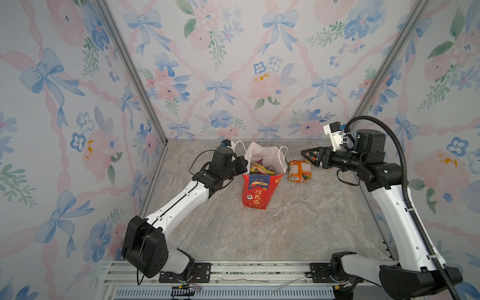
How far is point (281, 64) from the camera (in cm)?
90.4
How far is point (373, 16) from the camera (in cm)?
75.4
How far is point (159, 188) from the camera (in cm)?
102.2
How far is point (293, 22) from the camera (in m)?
0.779
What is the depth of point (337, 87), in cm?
99.3
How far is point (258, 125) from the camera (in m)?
1.187
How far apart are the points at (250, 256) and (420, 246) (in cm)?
57.8
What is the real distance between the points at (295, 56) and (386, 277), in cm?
88.2
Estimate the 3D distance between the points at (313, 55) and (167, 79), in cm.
72.3
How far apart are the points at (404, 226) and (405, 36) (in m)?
0.813
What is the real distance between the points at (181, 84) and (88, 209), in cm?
68.7
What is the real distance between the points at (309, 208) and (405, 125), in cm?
54.7
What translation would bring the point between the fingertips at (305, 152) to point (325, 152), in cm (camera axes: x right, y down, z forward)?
2.7, 0.5, -9.8
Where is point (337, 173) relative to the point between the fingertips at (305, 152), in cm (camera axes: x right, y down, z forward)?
7.4, 7.3, -7.9
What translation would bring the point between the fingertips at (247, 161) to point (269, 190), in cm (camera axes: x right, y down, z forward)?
9.6, 12.3, -1.2
